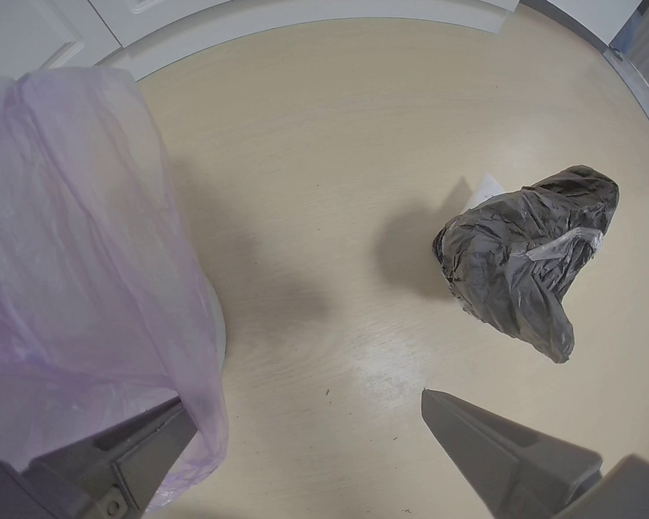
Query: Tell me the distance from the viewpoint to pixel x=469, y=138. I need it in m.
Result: 0.263
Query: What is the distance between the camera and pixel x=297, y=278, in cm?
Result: 22.2
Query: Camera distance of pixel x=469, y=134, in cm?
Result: 26.5
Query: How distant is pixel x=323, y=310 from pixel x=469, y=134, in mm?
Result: 299
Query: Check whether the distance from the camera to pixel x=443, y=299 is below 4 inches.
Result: no
